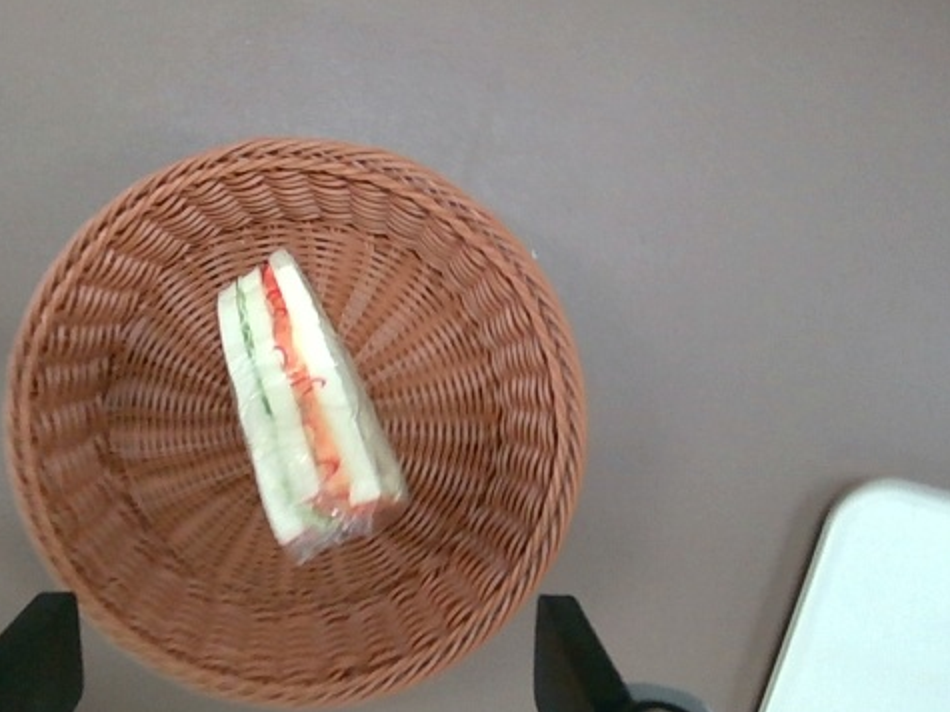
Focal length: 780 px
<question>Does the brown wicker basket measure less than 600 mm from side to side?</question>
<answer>yes</answer>
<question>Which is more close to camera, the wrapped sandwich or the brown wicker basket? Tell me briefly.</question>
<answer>The wrapped sandwich.</answer>
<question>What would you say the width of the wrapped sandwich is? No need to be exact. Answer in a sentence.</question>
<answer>I'd say 56 mm.</answer>
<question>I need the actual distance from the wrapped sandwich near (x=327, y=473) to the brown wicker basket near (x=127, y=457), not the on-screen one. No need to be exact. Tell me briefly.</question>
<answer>165 mm</answer>
